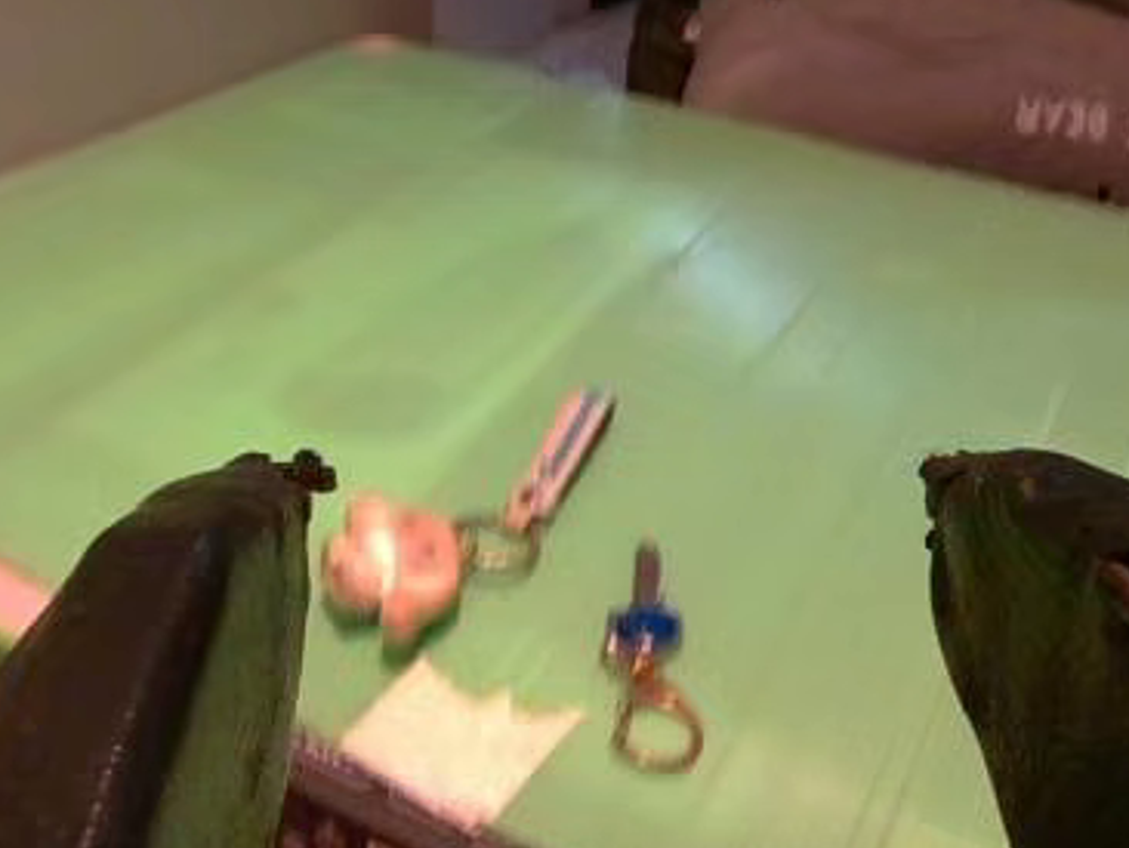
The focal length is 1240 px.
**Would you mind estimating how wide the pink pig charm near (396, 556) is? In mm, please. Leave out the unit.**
38

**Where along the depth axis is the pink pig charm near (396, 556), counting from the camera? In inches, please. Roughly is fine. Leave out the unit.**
13

